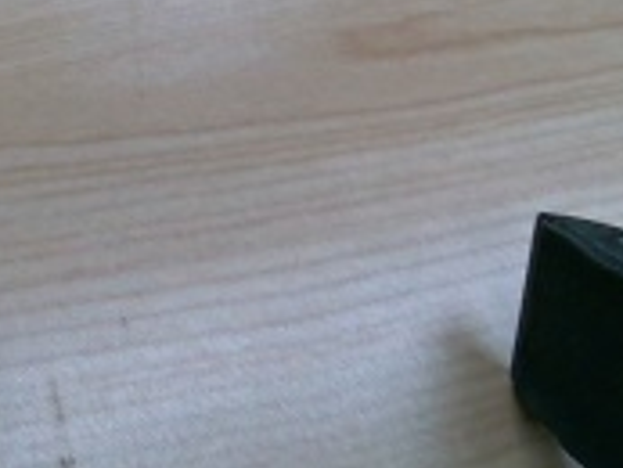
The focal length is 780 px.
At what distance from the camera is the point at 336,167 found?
0.126 m

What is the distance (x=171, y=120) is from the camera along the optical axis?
124mm

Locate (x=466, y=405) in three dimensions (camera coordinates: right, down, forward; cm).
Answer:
(2.0, 2.3, 11.3)

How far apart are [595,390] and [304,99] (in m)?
0.064

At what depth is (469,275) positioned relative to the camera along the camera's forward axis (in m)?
0.122

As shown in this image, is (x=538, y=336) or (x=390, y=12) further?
(x=390, y=12)

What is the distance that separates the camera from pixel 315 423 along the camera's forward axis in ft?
0.352

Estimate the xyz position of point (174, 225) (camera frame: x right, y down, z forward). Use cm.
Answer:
(-2.1, -0.1, 11.6)

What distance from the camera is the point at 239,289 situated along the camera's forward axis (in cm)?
11.3

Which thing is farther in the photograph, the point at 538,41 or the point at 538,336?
the point at 538,41

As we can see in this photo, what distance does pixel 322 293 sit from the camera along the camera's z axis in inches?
4.57

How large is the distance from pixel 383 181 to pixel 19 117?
0.191 ft

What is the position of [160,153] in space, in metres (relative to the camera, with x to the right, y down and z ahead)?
(-0.024, -0.013, 0.121)

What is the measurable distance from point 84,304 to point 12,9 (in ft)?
0.186

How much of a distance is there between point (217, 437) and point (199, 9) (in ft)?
0.242

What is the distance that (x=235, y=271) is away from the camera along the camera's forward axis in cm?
11.5

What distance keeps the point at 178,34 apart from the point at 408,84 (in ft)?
0.130

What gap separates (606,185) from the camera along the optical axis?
0.438 feet

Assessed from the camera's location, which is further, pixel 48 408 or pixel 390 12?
pixel 390 12

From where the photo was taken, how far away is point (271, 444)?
0.344ft

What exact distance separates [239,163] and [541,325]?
0.165 ft
